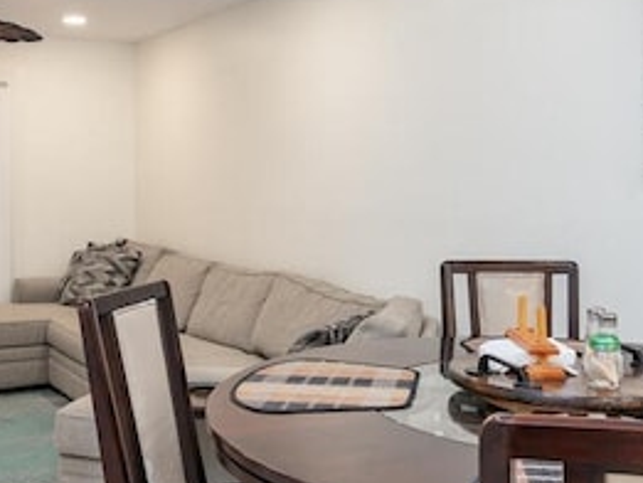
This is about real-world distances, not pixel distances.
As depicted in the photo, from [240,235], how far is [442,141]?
1.99 meters

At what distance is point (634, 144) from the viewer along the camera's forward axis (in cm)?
297

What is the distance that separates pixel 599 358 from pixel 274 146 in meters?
3.36

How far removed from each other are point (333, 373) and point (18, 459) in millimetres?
2554

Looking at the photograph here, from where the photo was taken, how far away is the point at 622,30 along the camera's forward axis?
2989 millimetres

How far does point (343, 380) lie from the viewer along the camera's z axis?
2.03 m

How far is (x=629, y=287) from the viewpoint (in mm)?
3039

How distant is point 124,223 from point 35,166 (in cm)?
83

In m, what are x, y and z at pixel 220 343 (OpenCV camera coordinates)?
(-0.57, 0.57, 4.82)

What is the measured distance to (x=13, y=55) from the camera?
20.3 feet

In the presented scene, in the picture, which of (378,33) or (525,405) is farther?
(378,33)

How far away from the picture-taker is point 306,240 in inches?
187

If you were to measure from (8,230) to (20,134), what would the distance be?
0.72 m

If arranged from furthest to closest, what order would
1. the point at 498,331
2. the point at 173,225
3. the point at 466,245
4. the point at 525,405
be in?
the point at 173,225, the point at 466,245, the point at 498,331, the point at 525,405

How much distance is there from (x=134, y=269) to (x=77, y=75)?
160 cm

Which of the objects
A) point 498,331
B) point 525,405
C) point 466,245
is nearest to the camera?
point 525,405

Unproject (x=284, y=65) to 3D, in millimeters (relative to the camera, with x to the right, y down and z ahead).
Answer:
(-212, -1007, 4823)

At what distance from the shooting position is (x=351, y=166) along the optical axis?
14.2ft

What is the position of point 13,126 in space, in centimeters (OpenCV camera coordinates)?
(-227, -85, 624)

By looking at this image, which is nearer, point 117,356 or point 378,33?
point 117,356

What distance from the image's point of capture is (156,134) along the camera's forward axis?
252 inches

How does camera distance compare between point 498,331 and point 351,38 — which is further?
point 351,38

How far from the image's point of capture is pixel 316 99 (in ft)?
15.0
